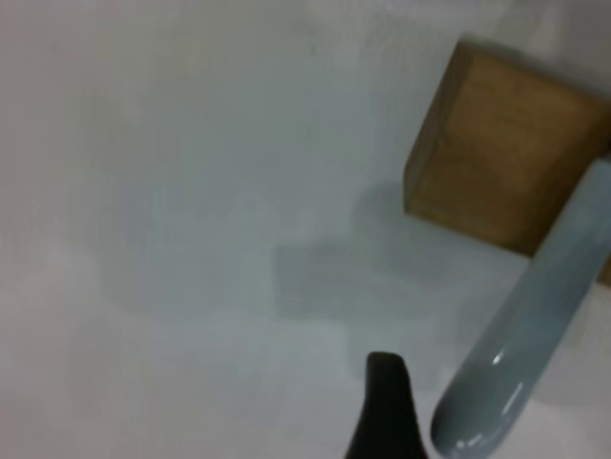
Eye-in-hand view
From the lens, the surface at (193,381) is about 17.8 cm away.
The distance between the lens and the surface at (500,57) is 10.6 cm.
The picture puts the surface at (474,20) at a depth of 13.1 cm.
The Euclidean distance from the surface at (555,328) to the surface at (500,57) measures 4.9 cm.
From where the picture was taken, the surface at (34,101) is about 15.5 cm away.
From the viewpoint of this photo, the surface at (526,306) is 10.5 cm away.
